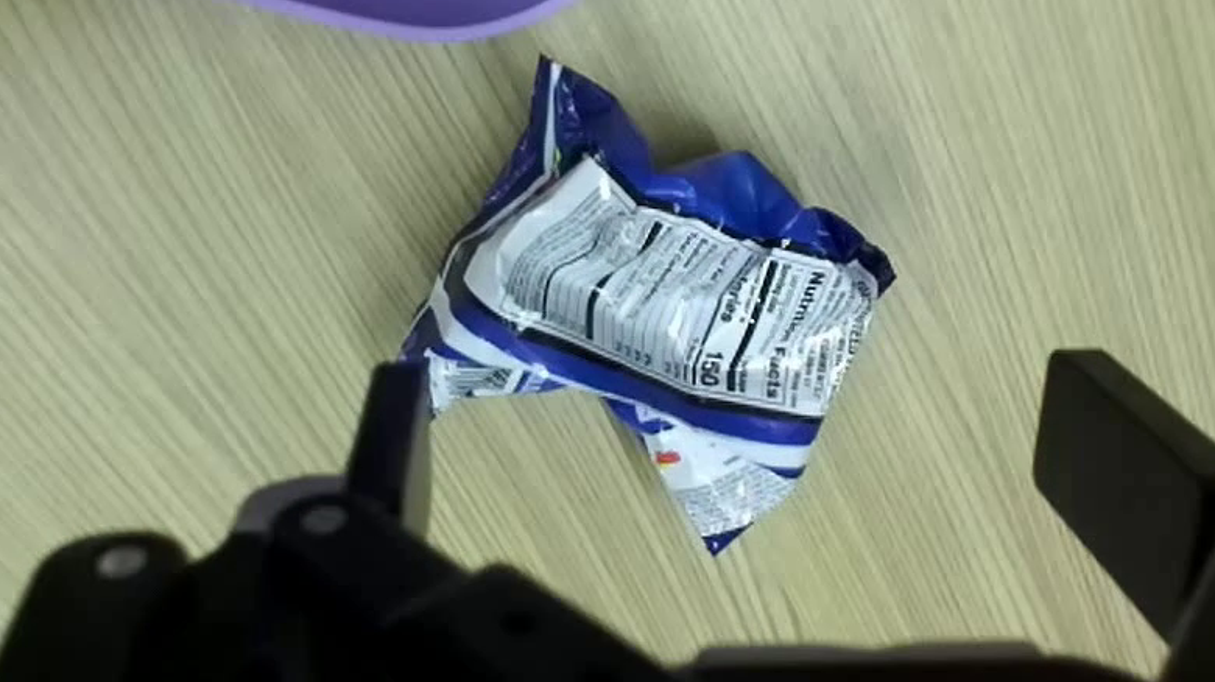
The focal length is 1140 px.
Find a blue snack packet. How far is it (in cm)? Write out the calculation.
Location: (645, 284)
Endpoints: (468, 225), (830, 402)
Apparent size = sqrt((830 - 468)**2 + (402 - 225)**2) = 403 px
Physical size ~ 11.7 cm
Distance from the camera = focal length * physical size / apparent size = 1140 * 11.7 / 403 = 33.1 cm
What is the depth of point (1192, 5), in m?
0.34
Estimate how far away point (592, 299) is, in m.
0.31
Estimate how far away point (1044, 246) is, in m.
0.37
